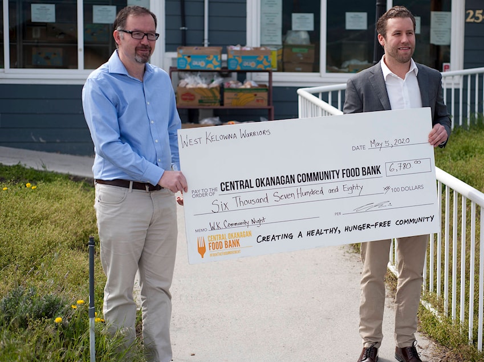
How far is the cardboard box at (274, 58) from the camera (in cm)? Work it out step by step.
Opposite edges: (274, 45), (276, 70)
True span ≈ 37.0 cm
Span in the image = √((276 - 274)² + (70 - 45)²) = 25 px
Focal length ≈ 690 px
Distance from the camera = focal length × true span / span in the image = 690 × 37.0 / 25 = 1021.2 cm
